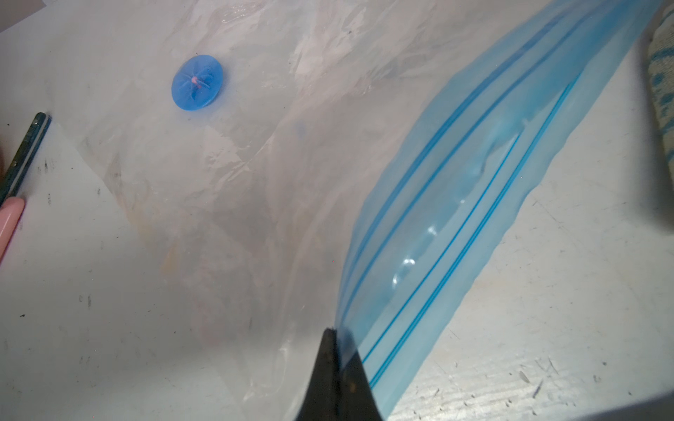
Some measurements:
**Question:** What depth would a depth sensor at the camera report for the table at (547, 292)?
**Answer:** roughly 148 mm

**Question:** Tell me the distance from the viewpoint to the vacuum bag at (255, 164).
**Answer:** roughly 203 mm

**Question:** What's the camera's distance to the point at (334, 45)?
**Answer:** roughly 208 mm

